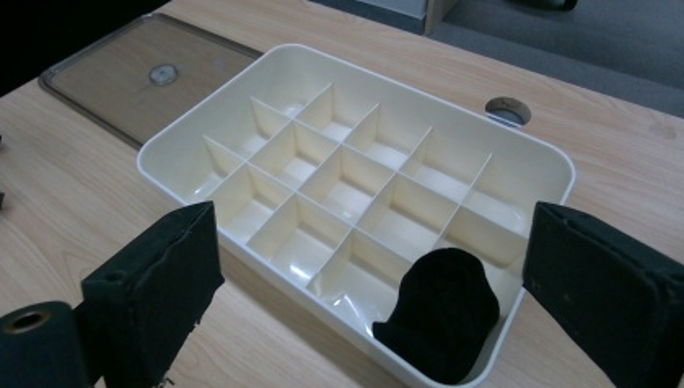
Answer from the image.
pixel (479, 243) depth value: 28.7cm
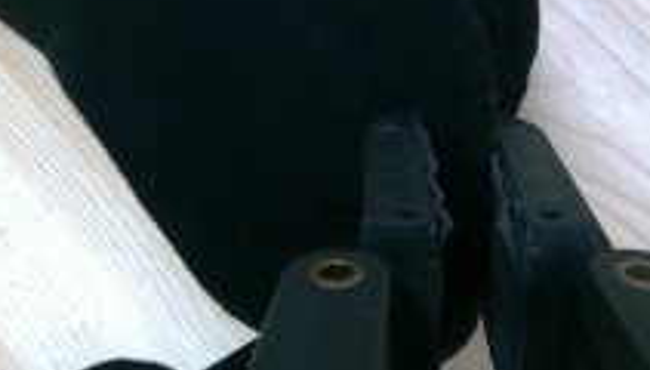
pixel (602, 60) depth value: 12.5cm
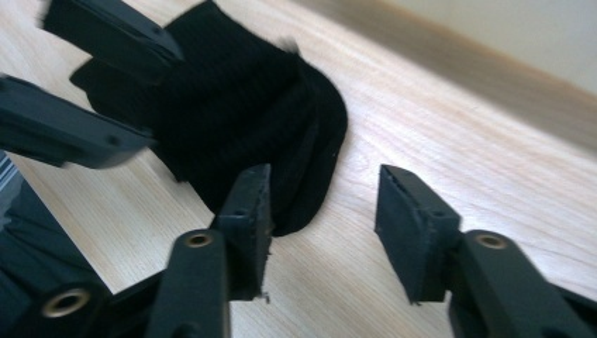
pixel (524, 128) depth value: 13.2cm
